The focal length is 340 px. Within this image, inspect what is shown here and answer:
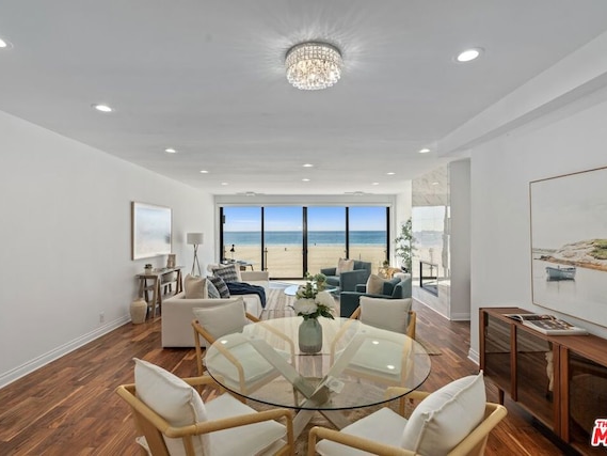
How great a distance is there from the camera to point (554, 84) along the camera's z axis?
2.28 meters

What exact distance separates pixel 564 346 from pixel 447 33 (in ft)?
6.60

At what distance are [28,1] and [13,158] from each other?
7.54 feet

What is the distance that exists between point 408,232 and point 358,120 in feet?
18.1

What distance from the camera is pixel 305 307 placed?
2578mm

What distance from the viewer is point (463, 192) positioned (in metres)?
5.47

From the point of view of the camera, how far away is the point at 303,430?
247 cm

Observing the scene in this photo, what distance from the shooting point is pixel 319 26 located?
5.95 ft

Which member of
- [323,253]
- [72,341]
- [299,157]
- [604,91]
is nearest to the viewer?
[604,91]

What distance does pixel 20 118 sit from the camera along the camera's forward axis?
3314 millimetres

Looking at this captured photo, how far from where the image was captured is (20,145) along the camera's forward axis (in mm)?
3372

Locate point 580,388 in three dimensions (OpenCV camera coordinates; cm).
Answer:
(165, 95, 204)

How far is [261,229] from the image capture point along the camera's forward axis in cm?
1059

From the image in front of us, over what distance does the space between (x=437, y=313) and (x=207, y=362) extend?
487cm

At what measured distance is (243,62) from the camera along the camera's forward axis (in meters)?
2.20

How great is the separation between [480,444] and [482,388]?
8.3 inches

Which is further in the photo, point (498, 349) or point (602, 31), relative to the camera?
point (498, 349)

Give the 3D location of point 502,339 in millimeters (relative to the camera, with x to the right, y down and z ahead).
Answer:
(1638, 911, 2813)

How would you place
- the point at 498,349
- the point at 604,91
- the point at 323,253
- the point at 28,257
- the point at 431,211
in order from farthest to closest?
1. the point at 323,253
2. the point at 431,211
3. the point at 28,257
4. the point at 498,349
5. the point at 604,91

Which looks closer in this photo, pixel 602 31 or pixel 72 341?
pixel 602 31

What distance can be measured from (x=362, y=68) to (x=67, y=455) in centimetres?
321

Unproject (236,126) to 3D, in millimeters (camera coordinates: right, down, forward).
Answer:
(-703, -1057, 3555)

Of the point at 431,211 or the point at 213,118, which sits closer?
the point at 213,118
